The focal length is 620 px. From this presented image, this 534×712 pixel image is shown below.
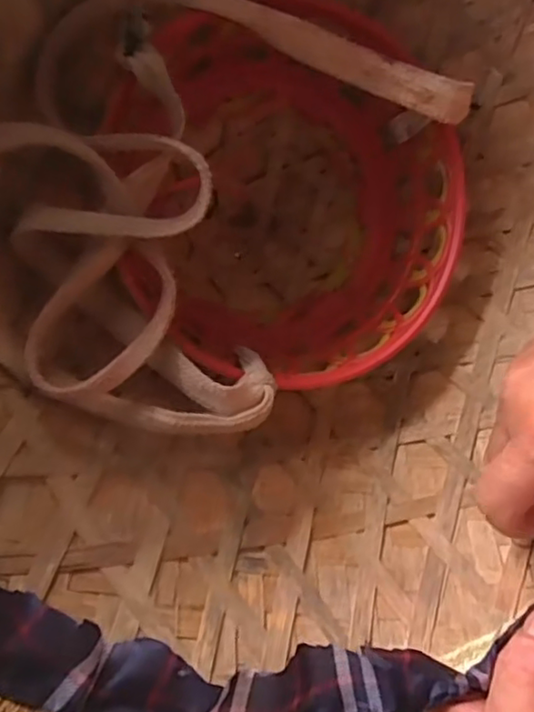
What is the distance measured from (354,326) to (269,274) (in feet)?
0.232

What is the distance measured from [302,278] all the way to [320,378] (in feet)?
0.311

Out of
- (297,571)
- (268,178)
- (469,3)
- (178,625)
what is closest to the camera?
(178,625)

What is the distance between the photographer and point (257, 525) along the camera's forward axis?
11.29 inches

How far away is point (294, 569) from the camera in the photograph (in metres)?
0.281

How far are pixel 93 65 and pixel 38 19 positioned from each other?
0.030 metres

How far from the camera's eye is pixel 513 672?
253 mm

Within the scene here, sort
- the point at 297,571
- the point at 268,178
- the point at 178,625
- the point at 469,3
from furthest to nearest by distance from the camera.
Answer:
1. the point at 268,178
2. the point at 469,3
3. the point at 297,571
4. the point at 178,625

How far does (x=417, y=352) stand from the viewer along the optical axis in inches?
13.37

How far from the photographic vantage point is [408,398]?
0.333 meters

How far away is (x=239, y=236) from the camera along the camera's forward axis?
0.388 meters

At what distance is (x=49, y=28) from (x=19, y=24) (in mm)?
14

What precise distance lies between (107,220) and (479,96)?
0.696 ft

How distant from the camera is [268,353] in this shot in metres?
0.329

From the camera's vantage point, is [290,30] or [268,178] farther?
[268,178]

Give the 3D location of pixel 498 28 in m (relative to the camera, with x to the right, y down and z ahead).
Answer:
(0.120, -0.169, 0.313)

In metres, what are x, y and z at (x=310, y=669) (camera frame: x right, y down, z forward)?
(0.018, 0.126, 0.251)

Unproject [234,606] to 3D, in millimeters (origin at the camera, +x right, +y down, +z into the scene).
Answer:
(-14, 105, 263)

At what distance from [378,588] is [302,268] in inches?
7.33

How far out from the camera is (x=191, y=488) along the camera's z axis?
11.06 inches

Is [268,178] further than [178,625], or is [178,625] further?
[268,178]

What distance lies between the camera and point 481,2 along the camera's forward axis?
30.9 cm

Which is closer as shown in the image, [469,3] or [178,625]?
[178,625]
